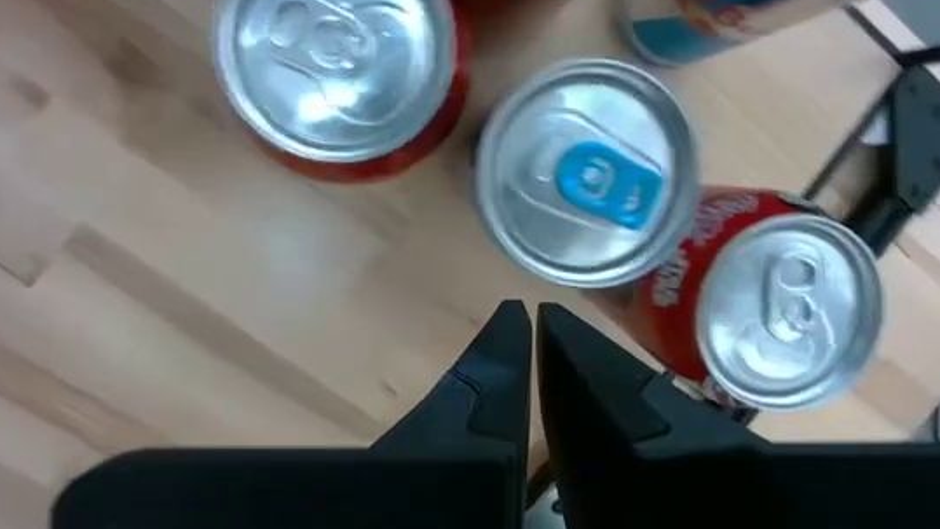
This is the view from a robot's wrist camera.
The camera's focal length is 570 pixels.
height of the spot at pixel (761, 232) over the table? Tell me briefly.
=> It's 16.6 cm up.
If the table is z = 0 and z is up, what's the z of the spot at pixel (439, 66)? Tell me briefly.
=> Its height is 16.6 cm.
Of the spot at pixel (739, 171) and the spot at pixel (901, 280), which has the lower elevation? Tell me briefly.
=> It's the spot at pixel (901, 280).
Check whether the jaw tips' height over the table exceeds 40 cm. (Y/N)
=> N
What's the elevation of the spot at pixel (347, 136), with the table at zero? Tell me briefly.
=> Its height is 16.7 cm.
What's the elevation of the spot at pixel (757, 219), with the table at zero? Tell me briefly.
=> Its height is 16.4 cm.
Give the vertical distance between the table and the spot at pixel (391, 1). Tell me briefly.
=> It's 16.6 cm up.
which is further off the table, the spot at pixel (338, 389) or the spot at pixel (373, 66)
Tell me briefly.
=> It's the spot at pixel (373, 66).
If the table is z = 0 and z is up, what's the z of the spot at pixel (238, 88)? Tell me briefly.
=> It's 16.6 cm up.
